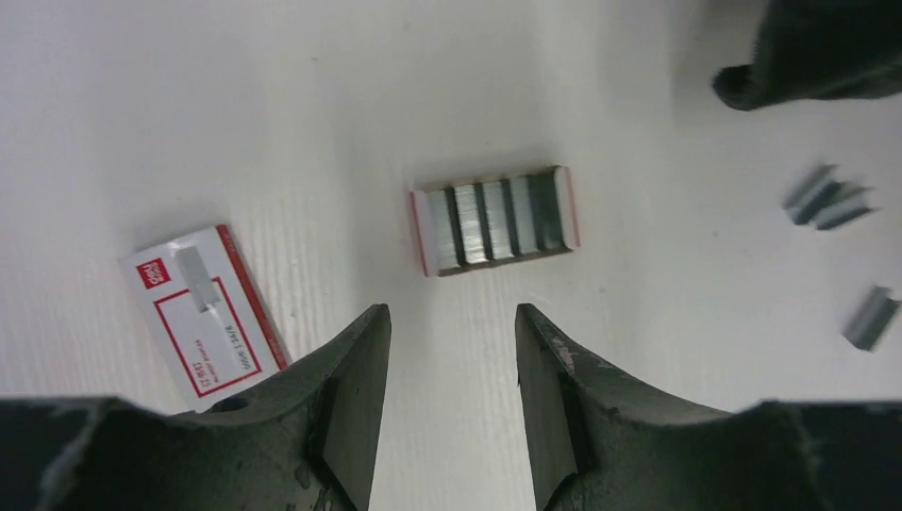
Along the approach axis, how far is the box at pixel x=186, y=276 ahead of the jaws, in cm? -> 2.9 cm.
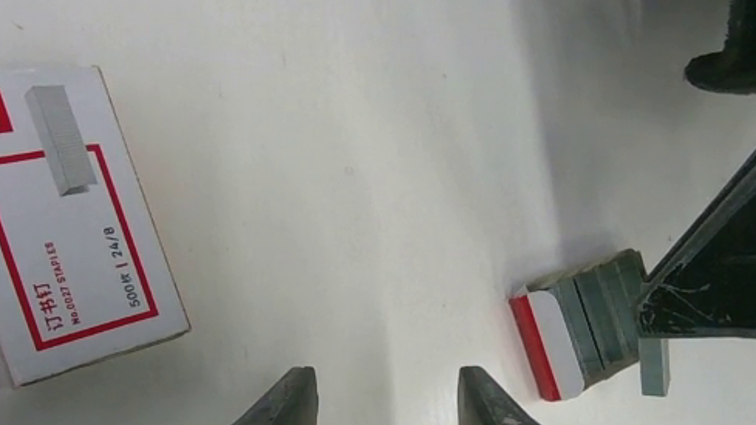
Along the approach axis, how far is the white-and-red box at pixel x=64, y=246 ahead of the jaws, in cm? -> 2.2 cm.
